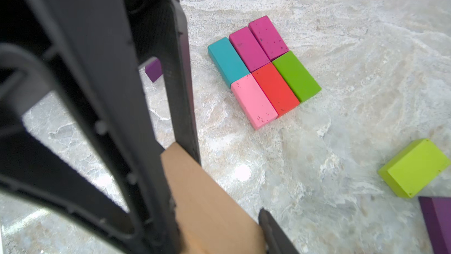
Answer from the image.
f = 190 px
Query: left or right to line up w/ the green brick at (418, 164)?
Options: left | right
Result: right
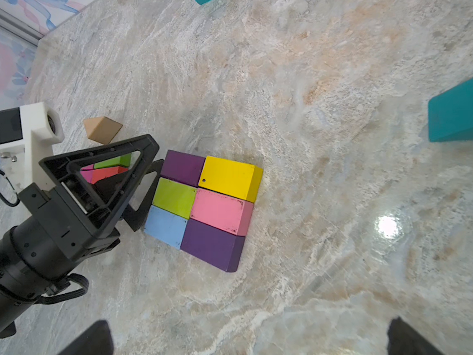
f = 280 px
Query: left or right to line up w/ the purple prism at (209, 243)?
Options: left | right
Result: left
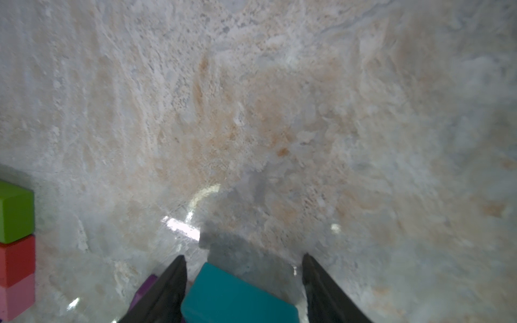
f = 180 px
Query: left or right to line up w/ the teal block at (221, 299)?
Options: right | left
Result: left
